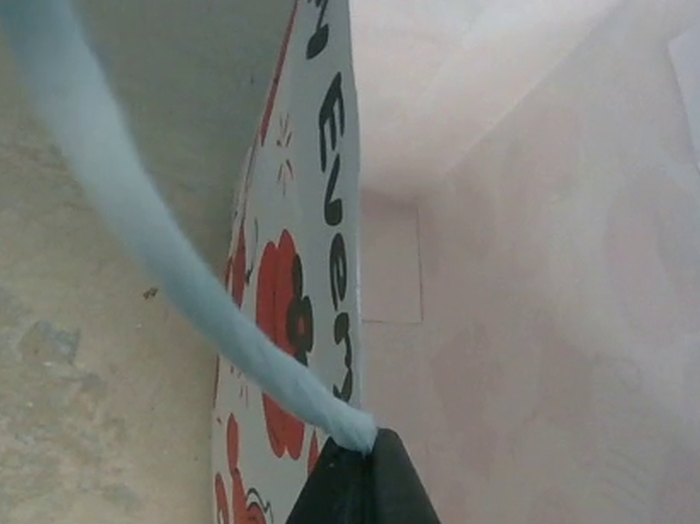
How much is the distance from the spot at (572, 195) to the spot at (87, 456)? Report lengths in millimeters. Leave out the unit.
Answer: 244
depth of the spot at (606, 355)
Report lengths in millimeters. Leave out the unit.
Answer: 229
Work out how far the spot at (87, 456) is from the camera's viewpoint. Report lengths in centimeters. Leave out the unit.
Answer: 31.2
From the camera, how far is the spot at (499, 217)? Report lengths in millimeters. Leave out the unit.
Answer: 288
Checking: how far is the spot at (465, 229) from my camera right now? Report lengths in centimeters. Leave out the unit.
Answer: 31.5
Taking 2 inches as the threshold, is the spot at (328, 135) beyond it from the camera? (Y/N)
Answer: Y
